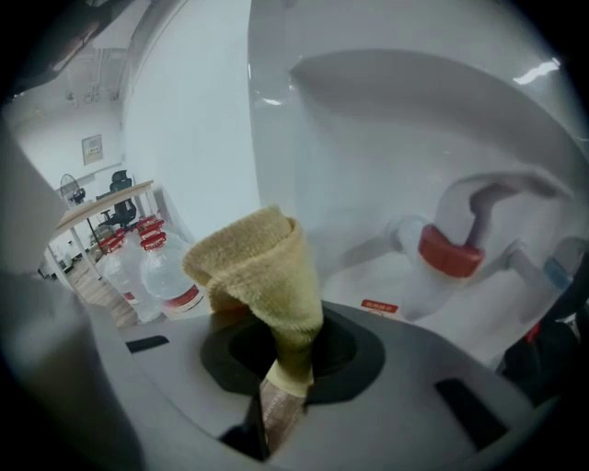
* **more distant of pixel <214, 203> / pixel <253, 283>:** pixel <214, 203>
* **more distant of pixel <179, 155> / pixel <370, 327>:** pixel <179, 155>
* **more distant of pixel <186, 191> / pixel <252, 115>:** pixel <186, 191>
